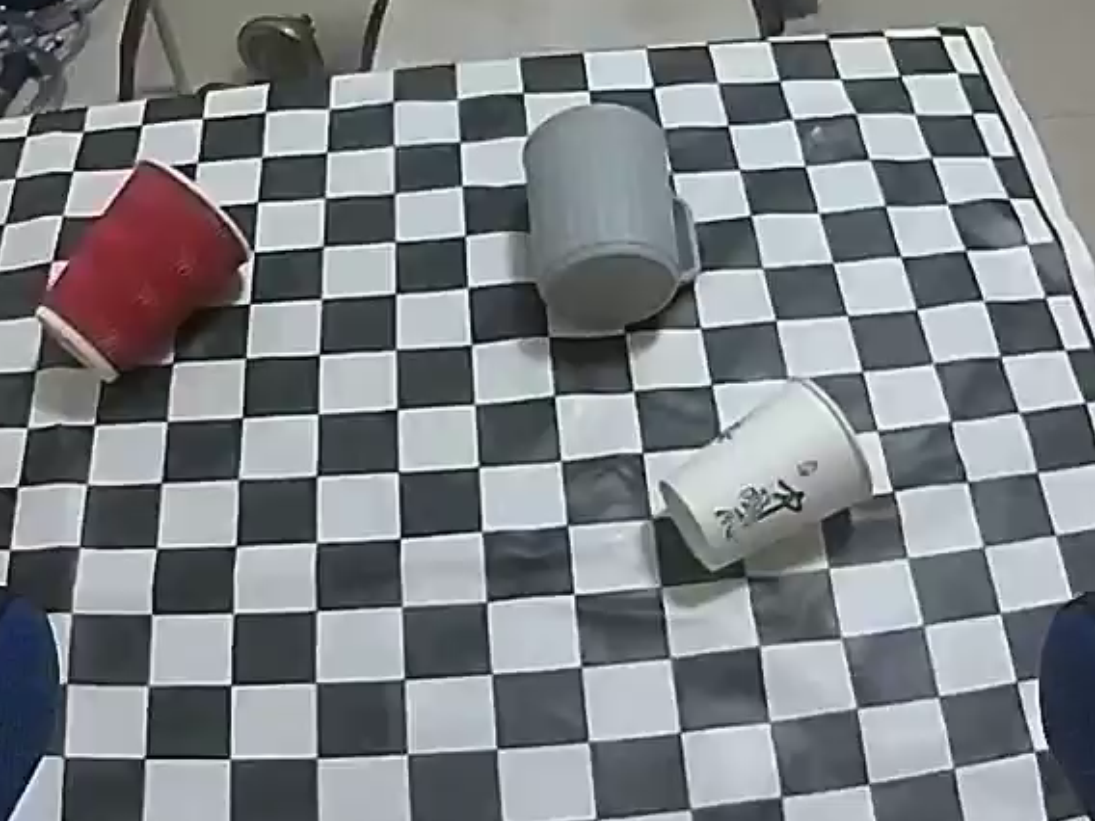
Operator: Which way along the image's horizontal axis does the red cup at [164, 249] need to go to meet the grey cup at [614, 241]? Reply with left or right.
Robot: Right
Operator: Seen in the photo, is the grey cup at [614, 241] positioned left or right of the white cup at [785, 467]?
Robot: Left
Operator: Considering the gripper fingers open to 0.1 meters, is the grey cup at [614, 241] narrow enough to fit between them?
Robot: Yes
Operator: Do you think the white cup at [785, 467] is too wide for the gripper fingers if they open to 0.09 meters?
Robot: No
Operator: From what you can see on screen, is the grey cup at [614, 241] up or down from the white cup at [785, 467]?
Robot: Up
